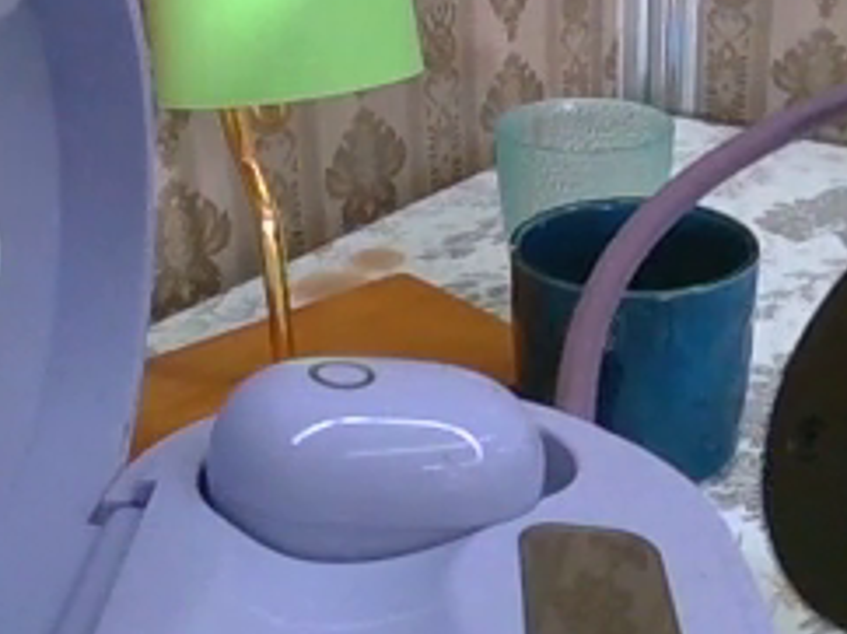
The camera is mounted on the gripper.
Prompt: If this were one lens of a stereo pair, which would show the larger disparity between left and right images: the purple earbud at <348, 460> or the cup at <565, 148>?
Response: the purple earbud

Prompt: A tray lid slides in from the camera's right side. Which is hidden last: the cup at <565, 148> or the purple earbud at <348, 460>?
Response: the purple earbud

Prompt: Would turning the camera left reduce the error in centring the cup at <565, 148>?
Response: no

